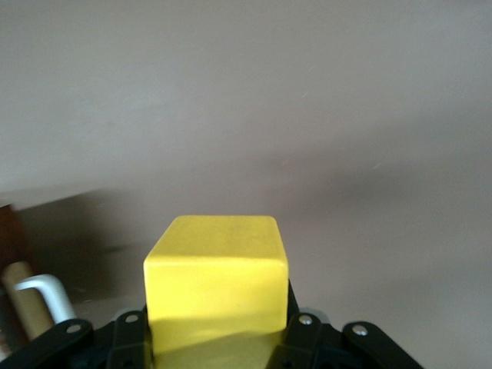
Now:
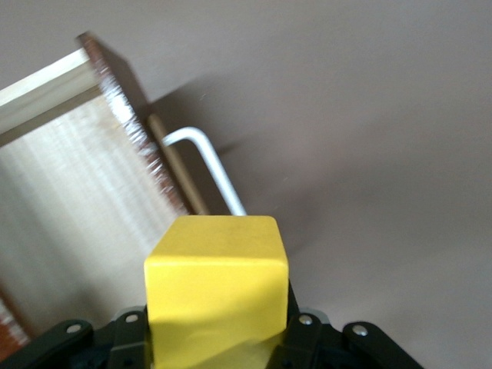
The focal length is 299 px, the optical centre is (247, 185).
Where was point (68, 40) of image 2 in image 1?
out of view
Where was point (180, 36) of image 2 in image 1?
[86, 154]
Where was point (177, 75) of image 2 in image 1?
[80, 185]
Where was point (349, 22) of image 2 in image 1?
[232, 174]
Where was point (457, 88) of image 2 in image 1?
[315, 244]
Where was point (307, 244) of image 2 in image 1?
hidden
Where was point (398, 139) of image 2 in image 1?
hidden
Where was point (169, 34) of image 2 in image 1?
[77, 150]
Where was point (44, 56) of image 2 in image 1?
out of view
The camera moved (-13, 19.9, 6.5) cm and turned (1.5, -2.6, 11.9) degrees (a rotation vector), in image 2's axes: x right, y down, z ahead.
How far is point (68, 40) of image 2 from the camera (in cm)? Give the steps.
Same point in image 1: out of view, so can't triangulate
Depth ≈ 36.9 cm
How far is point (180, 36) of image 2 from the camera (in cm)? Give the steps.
Same point in image 1: (86, 154)
Lens distortion: small
Corrected for the turn = (86, 154) rotated by (-1.5, 2.6, -11.9) degrees = (101, 194)
Parallax in y = 194 − 36 = 158 px
Pixels from centre = 194 − 185 = 9 px
Depth = (focal length × move down − pixels from centre × move ahead) ÷ parallax = (299 × 19.9 − 9 × 6.5) ÷ 158 = (5950.1 − 58.5) ÷ 158 = 5891.6 ÷ 158 = 37.3 cm
